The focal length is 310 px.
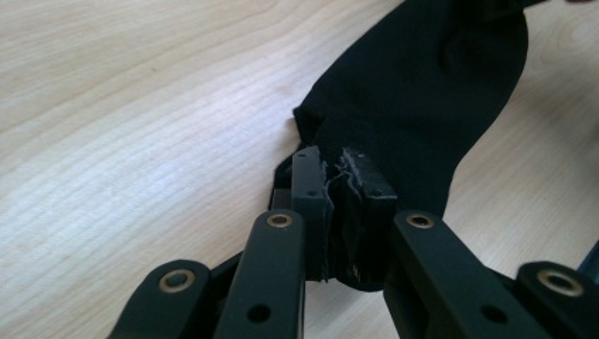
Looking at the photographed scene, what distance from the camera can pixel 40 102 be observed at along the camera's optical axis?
13.9 cm

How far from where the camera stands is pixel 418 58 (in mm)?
172

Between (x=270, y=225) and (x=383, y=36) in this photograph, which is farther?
(x=383, y=36)

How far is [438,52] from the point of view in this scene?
0.18m

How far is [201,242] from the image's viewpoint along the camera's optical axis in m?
0.14

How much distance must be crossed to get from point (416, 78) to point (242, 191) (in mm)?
114

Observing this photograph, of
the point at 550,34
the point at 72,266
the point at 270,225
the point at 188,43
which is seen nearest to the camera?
the point at 270,225

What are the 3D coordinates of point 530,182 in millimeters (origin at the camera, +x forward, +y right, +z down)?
(214, 164, 10)

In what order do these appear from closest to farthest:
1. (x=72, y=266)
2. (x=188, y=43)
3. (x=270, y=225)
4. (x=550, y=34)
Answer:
(x=270, y=225) → (x=72, y=266) → (x=188, y=43) → (x=550, y=34)

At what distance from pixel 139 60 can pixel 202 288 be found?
14.3cm

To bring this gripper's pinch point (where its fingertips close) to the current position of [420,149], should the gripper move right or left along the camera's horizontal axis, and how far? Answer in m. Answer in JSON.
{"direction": "right", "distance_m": 0.055}

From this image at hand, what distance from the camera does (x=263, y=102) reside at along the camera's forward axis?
0.561ft

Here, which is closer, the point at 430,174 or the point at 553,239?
the point at 430,174

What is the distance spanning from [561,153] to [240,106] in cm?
24.1

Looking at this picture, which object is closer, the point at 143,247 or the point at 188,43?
the point at 143,247

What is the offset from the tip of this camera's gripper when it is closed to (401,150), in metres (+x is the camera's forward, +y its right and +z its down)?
(0.048, 0.044, -0.016)

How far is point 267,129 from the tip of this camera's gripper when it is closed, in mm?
68

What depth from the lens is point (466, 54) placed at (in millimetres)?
178

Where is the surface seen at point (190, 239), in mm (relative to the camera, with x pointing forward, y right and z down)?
(142, -50, 33)

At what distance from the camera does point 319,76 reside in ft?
0.59

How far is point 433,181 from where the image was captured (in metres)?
0.17

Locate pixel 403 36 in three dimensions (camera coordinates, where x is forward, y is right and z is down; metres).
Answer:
(0.172, 0.059, -0.075)

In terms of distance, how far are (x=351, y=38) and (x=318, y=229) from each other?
6.31 inches

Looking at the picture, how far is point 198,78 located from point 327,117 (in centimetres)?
7.2

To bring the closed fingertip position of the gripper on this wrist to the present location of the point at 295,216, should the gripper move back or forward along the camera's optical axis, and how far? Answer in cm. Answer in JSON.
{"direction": "back", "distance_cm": 3.9}

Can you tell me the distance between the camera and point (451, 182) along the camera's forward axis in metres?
0.18

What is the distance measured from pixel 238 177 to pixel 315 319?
80 mm
